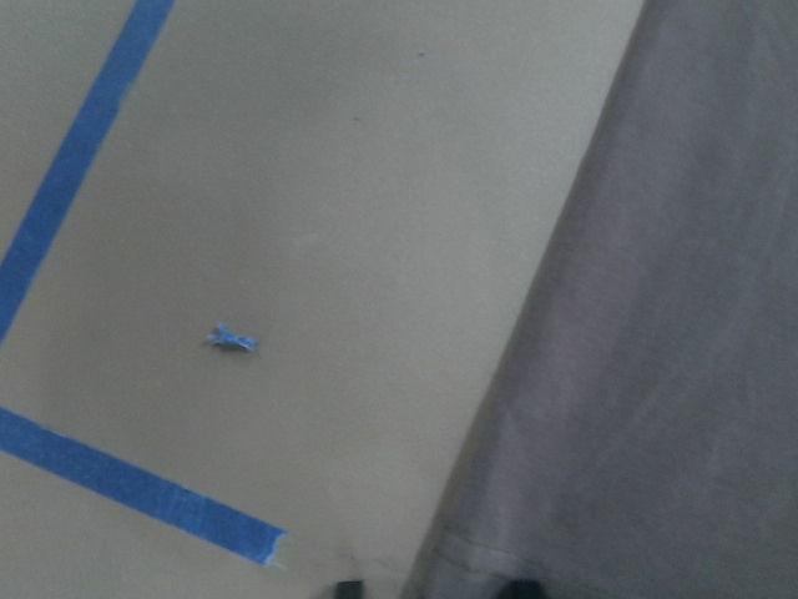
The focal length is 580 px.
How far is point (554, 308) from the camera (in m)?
0.16
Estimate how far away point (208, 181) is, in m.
0.16
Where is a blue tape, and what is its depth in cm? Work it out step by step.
Pixel: (120, 481)
Opposite edges: (127, 506), (143, 469)
Apparent size = √((143 - 127)² + (506 - 469)²) = 40 px
Actual size ≈ 1.0 cm
Depth = focal length · actual size / apparent size = 580 · 1.0 / 40 = 14.5 cm
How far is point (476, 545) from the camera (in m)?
0.15
